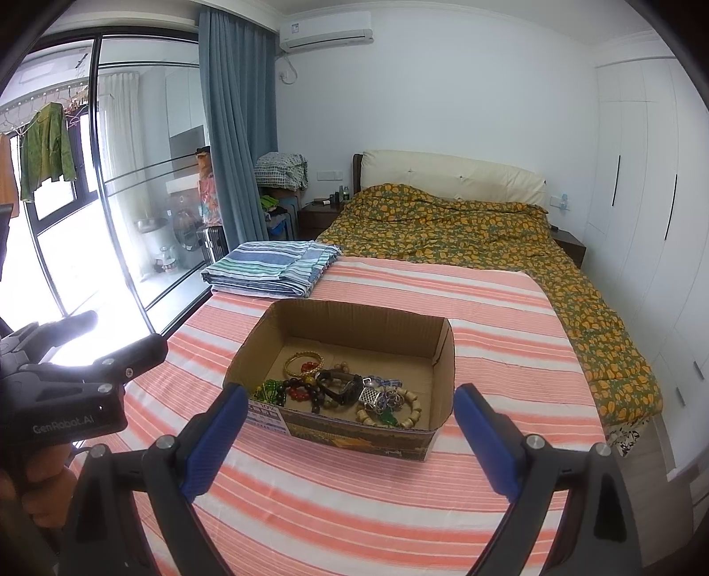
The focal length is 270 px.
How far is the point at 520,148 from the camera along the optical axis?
1.755m

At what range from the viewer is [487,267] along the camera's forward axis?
137.6 cm

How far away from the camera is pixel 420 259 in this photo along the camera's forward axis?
146.3cm

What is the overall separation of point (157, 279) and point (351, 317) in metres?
2.971

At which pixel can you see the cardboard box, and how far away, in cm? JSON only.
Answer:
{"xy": [355, 431], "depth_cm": 28.9}

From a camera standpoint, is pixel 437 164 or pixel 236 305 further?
pixel 437 164

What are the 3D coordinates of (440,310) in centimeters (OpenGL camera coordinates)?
(19.7, -0.9, -57.4)

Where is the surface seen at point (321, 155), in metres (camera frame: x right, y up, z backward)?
(-0.268, 1.449, -2.323)

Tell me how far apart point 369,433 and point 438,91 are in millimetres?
2540

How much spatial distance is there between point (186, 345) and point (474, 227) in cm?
193.4

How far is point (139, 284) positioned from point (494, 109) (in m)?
3.983

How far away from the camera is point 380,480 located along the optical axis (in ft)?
0.948

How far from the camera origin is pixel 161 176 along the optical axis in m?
2.186

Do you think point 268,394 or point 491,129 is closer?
point 268,394

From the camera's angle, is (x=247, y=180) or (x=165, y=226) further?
(x=165, y=226)

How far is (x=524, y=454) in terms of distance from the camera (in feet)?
0.222

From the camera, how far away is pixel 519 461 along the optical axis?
0.066 metres

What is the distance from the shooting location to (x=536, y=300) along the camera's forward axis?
0.588m

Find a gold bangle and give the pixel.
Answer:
(303, 363)
